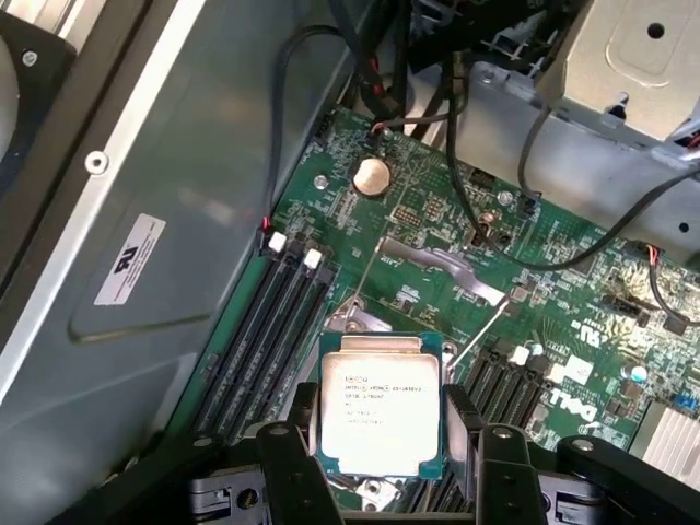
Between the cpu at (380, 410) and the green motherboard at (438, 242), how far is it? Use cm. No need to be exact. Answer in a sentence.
Going straight from the green motherboard at (438, 242) to the cpu at (380, 410) covers 12 cm.
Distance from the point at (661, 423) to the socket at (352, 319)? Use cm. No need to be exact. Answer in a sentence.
From the socket at (352, 319) to the point at (661, 423) it is 17 cm.
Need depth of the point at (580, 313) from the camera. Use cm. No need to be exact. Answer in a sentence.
In camera coordinates, the point at (580, 313) has a depth of 23 cm.
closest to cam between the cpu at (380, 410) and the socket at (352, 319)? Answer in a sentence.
Of the two, the cpu at (380, 410) and the socket at (352, 319), the one nearest the camera is the cpu.
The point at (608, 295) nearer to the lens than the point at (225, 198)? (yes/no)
No
